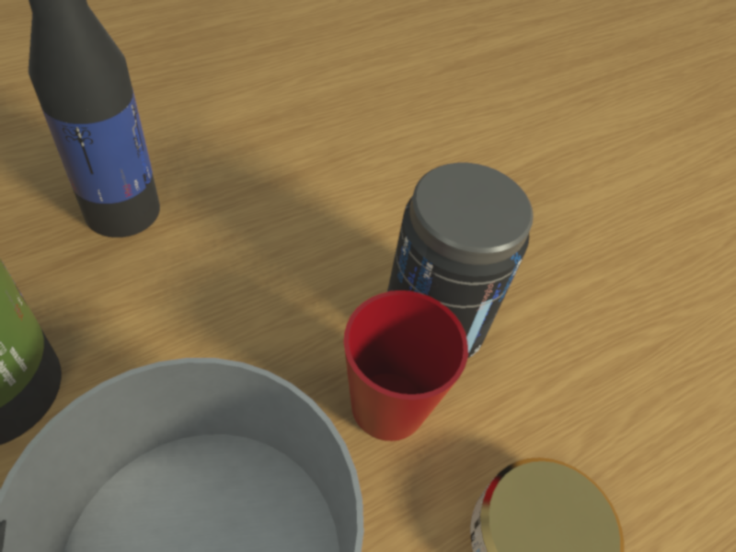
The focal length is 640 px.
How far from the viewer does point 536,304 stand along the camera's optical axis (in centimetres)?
50.9

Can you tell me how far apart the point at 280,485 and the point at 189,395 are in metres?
0.084

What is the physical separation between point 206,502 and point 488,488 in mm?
171

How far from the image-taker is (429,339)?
0.415 m

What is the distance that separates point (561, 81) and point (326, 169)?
0.296 meters

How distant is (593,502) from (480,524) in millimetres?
70

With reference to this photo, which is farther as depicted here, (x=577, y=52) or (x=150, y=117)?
(x=577, y=52)

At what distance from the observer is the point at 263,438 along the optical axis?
0.410 meters

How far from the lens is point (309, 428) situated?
1.169 feet

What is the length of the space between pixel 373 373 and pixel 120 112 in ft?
0.810

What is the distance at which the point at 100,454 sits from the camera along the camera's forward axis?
1.208 ft

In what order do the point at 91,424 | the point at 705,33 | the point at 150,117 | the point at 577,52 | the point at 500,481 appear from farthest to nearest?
the point at 705,33
the point at 577,52
the point at 150,117
the point at 500,481
the point at 91,424

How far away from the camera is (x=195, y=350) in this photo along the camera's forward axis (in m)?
0.456

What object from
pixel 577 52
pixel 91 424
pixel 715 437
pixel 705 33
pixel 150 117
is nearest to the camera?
pixel 91 424

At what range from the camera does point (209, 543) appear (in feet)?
1.235

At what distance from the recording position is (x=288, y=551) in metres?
0.378

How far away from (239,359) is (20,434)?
0.144m

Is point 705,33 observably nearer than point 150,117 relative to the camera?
No

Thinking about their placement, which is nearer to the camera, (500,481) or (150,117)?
(500,481)

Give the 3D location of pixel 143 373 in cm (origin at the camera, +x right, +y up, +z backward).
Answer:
(-11.9, -5.2, -34.1)

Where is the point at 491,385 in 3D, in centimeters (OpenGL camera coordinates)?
(8.9, -7.9, -46.2)

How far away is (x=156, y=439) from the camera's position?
40.0 centimetres

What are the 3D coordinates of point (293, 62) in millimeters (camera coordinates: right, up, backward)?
(-77, 223, -667)
